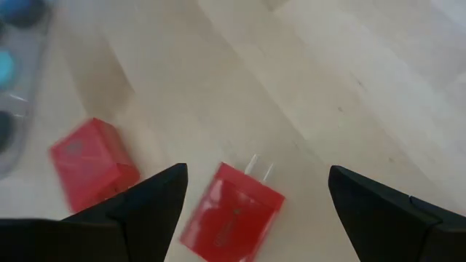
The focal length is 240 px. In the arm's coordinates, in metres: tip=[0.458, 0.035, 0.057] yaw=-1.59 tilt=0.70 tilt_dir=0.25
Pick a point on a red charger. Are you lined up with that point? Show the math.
Red charger: pixel (227, 228)
Where the gripper would land if lowered straight down: (265, 182)
Offset right in the image ~ -0.022 m
Offset up in the image ~ -0.026 m
Image right, in the arm's axes = (cos(yaw), sin(yaw)) = (cos(-1.59), sin(-1.59)) = (-0.019, -1.000)
Image up, in the arm's axes = (-sin(yaw), cos(yaw)) = (1.000, -0.019)
Move = offset right * image right + offset up * image up = -0.022 * (-0.019, -1.000) + (-0.026) * (1.000, -0.019) = (-0.026, 0.022) m
Goal = tip + move = (0.458, 0.035) + (-0.026, 0.022) = (0.432, 0.057) m
Length of the move = sqrt((-0.026)**2 + 0.022**2) = 0.034 m
Lined up (within 0.02 m)? 0.034 >= 0.02, so no
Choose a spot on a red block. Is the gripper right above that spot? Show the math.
Red block: pixel (97, 171)
Where the gripper would land if lowered straight down: (265, 182)
Offset right in the image ~ -0.116 m
Offset up in the image ~ 0.011 m
Image right, in the arm's axes = (cos(yaw), sin(yaw)) = (cos(-1.59), sin(-1.59)) = (-0.019, -1.000)
Image up, in the arm's axes = (-sin(yaw), cos(yaw)) = (1.000, -0.019)
Move = offset right * image right + offset up * image up = -0.116 * (-0.019, -1.000) + 0.011 * (1.000, -0.019) = (0.013, 0.116) m
Goal = tip + move = (0.458, 0.035) + (0.013, 0.116) = (0.471, 0.151) m
Length of the move = sqrt(0.013**2 + 0.116**2) = 0.117 m
Lined up (within 0.02 m)? 0.117 >= 0.02, so no
